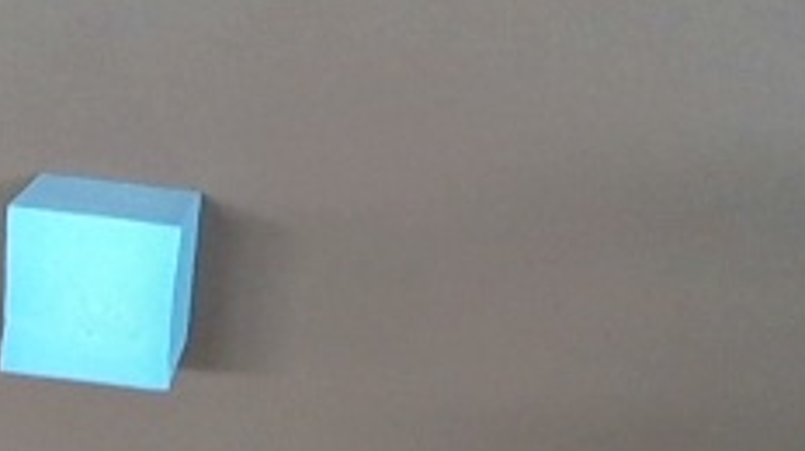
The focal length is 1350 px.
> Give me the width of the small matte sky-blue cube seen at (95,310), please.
62 mm
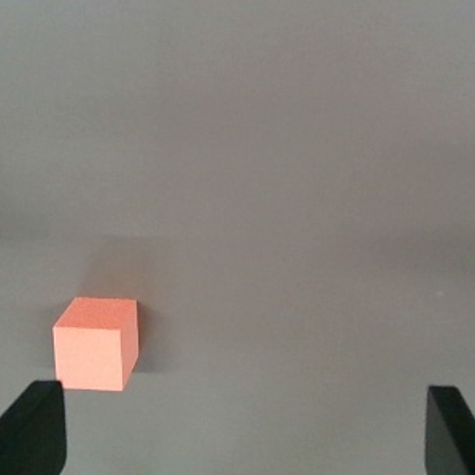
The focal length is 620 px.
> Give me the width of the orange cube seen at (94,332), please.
75 mm
